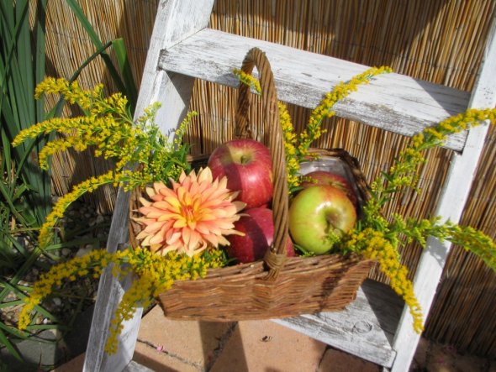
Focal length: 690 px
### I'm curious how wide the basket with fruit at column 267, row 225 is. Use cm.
29.1cm

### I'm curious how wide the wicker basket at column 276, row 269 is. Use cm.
28.3cm

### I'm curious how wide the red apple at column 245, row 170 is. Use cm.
8.5cm

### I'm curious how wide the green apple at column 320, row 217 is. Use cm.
7.8cm

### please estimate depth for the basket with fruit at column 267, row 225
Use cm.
77.6cm

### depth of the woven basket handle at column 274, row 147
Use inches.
26.8in

